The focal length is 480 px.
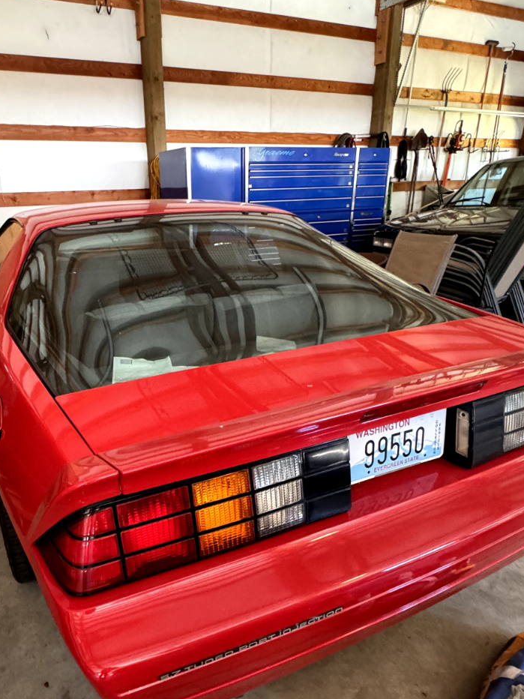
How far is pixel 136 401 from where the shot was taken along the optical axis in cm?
103

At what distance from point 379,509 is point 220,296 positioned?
2.61 ft

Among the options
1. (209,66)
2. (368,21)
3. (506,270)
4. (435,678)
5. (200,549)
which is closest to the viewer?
(200,549)

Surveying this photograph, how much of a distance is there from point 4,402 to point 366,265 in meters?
1.38

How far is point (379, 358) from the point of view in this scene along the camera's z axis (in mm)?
1305

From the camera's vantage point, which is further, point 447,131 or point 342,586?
point 447,131

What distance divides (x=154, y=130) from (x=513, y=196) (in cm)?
424

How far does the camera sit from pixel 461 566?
1.18 metres

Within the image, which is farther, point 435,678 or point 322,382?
point 435,678

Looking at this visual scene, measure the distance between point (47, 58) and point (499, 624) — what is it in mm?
6553

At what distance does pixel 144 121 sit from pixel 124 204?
507cm

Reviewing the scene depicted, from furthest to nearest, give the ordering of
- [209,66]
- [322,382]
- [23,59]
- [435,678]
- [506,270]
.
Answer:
[209,66] > [23,59] > [506,270] > [435,678] > [322,382]

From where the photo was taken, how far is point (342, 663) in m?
1.47

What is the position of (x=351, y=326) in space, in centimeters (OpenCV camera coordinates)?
(26, -6, 154)

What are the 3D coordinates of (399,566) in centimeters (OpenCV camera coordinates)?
(29, 47, 104)

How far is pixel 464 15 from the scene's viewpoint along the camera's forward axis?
940 cm

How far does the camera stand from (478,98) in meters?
10.1

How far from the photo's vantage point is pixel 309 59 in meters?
7.59

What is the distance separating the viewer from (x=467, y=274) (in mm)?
3857

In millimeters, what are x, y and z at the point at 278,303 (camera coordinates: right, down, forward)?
(43, -140, 1604)

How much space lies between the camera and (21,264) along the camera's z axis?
1.54 m

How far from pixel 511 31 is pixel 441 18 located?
6.80 ft

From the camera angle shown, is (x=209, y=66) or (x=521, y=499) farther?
(x=209, y=66)
